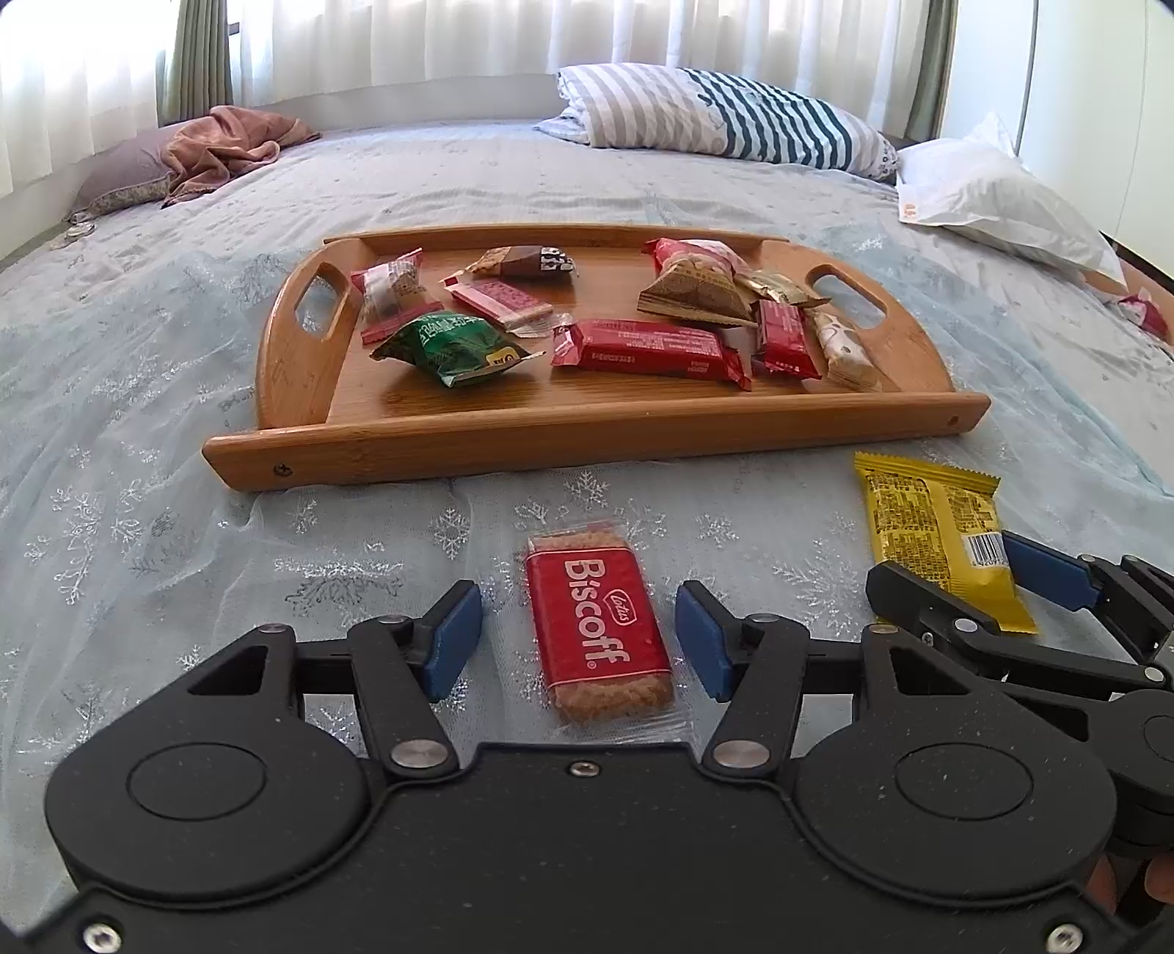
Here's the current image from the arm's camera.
Of the two upright gridlines in a rule-of-thirds overlay, which one, right or left, is more distant from the white pillow at (x=999, y=199)? left
Would turning the camera right swing it toward or away from the white pillow at (x=999, y=199)? toward
